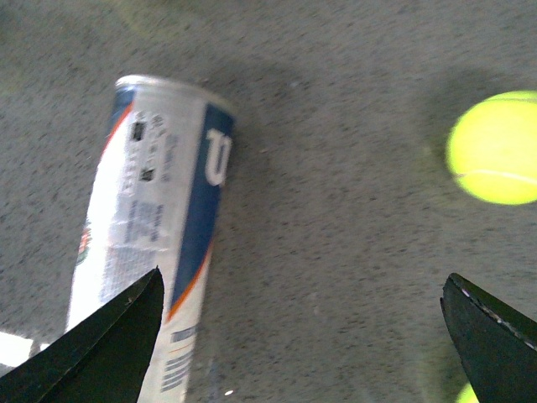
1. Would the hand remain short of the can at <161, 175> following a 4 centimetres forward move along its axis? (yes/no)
Yes
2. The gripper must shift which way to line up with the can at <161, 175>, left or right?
Left
